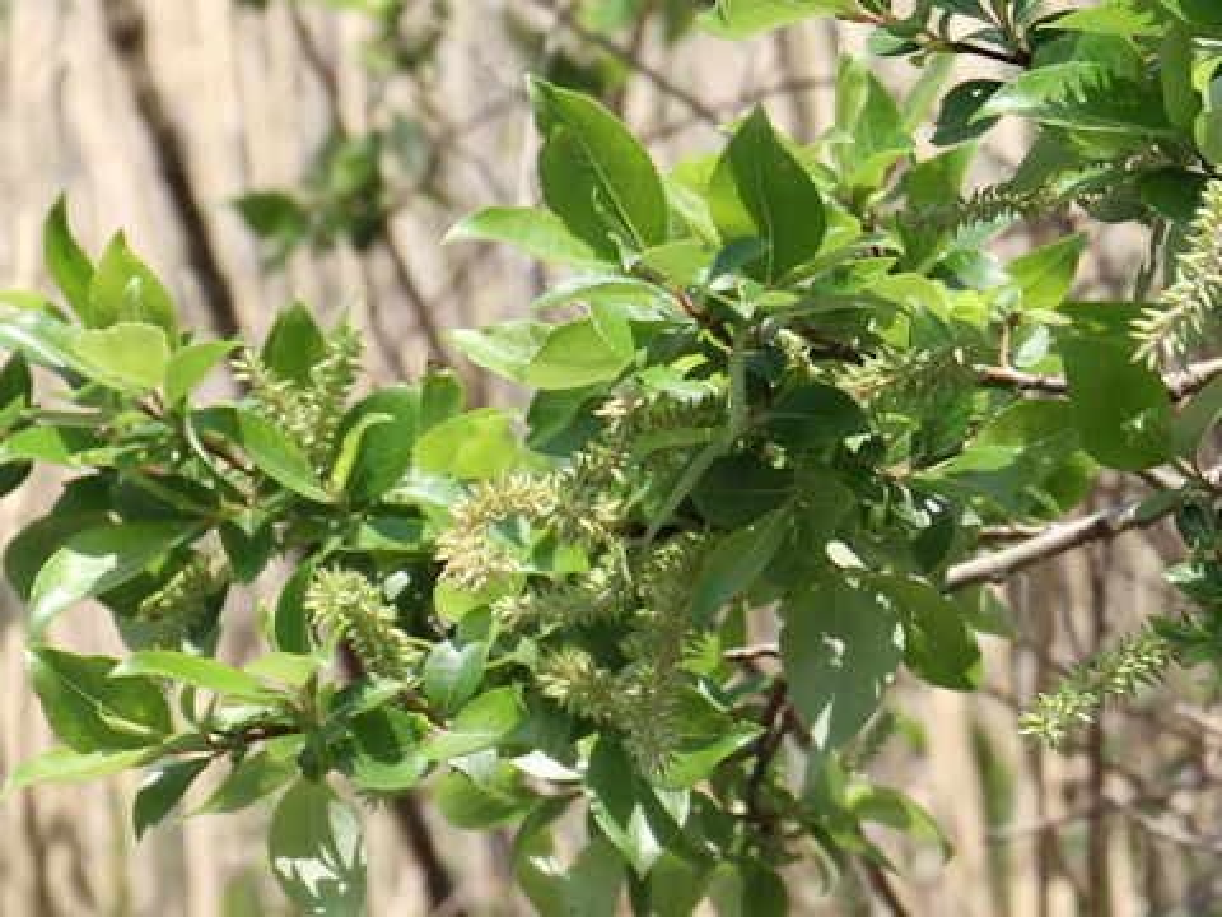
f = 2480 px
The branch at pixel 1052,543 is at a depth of 838 mm.
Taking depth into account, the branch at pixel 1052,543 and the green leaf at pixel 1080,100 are 204 mm apart.
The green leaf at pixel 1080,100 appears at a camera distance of 679 mm.
